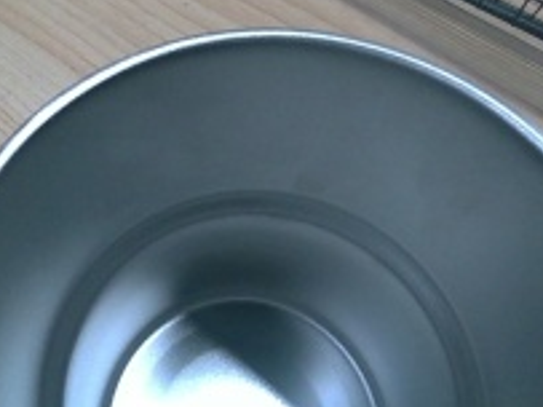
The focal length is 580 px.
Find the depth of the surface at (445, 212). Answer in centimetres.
8.8
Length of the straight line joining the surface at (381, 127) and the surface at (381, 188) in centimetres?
1.0
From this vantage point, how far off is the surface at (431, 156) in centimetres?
8.6
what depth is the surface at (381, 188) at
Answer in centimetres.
9.1
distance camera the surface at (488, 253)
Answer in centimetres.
8.6
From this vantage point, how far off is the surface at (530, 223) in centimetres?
8.1
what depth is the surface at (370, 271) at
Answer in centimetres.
10.0
